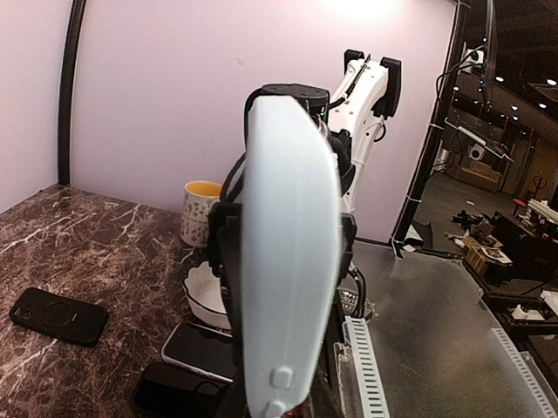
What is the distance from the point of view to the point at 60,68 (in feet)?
2.096

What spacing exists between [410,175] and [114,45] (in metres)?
0.873

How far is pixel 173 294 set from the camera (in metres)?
0.463

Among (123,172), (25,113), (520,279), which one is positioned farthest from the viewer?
(520,279)

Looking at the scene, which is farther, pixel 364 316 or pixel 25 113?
pixel 25 113

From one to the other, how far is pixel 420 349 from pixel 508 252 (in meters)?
3.137

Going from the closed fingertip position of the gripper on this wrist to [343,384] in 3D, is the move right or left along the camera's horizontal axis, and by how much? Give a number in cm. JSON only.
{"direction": "right", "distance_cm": 9.5}

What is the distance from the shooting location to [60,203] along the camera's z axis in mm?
630

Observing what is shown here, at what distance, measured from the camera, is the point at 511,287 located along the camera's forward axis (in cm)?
230.0

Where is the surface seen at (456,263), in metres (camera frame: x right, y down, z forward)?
(0.560, 0.162, 0.780)

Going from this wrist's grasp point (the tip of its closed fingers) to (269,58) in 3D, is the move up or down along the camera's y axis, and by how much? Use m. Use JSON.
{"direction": "up", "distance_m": 0.414}

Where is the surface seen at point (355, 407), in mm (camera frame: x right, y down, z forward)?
(109, 258, 321)

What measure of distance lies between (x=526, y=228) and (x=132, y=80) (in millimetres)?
3678

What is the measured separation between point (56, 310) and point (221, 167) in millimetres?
529

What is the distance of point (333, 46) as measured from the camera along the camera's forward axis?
2.058ft

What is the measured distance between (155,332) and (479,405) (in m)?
0.515

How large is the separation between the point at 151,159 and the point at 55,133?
12.93 inches

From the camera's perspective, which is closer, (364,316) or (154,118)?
(364,316)

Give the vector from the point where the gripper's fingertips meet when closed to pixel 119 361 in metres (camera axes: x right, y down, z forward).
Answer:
(-0.197, 0.141, 0.224)

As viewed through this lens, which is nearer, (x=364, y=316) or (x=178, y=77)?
(x=364, y=316)

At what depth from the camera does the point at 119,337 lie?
1.152 feet

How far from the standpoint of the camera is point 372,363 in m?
0.399

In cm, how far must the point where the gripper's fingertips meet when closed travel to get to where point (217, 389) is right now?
28.0

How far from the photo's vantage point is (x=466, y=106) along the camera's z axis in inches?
167.57

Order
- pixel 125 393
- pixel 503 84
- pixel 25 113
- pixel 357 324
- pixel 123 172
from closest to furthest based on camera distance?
1. pixel 125 393
2. pixel 357 324
3. pixel 25 113
4. pixel 123 172
5. pixel 503 84

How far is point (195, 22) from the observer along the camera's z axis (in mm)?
623

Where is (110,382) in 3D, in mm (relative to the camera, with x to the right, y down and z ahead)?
(-195, 209, 283)
